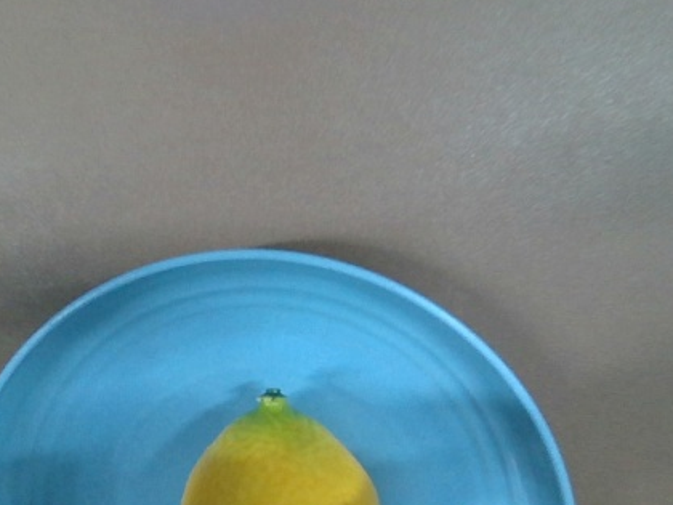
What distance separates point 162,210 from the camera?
206mm

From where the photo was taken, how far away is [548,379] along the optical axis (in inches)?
8.18

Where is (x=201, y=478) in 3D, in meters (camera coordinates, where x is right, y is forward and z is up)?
(-0.039, 0.171, -0.065)

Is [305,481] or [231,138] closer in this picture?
[305,481]

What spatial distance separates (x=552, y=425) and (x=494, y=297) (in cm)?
4.8

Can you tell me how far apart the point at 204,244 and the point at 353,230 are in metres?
0.050

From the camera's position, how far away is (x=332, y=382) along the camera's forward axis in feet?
0.661

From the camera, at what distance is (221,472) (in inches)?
6.60

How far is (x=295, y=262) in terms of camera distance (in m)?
0.185

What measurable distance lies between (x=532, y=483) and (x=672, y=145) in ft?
0.374

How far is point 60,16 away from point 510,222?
6.33 inches

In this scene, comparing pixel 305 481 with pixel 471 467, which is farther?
pixel 471 467

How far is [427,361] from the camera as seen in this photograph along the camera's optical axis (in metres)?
0.194

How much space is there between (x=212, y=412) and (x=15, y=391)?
0.063m

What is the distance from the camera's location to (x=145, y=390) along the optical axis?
0.202 meters

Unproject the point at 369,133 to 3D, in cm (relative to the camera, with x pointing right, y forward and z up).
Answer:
(1.0, 20.3, 3.8)

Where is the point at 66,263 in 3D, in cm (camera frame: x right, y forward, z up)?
(-9.3, 20.8, -0.4)

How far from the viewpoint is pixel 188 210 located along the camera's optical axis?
20.6 centimetres

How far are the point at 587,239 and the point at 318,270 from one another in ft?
0.289

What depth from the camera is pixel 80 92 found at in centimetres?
20.4
